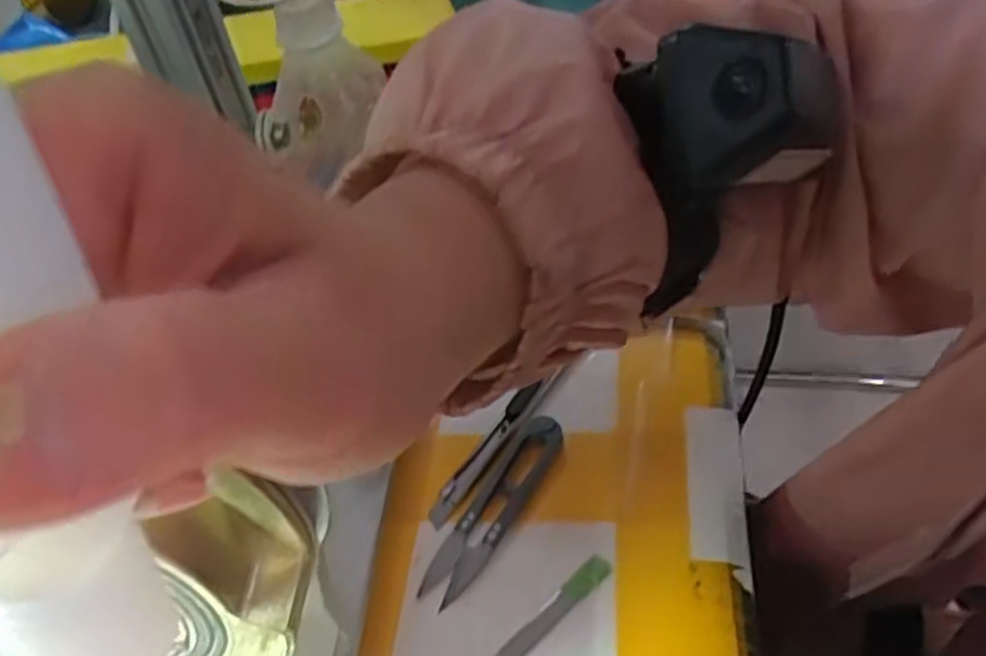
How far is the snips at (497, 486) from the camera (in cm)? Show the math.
Edges: (557, 422), (438, 612)
Real size ≈ 9.9 cm
Apparent size = √((557 - 438)² + (612 - 422)²) = 224 px
Focal length ≈ 810 px
Depth = focal length × real size / apparent size = 810 × 9.9 / 224 = 35.8 cm
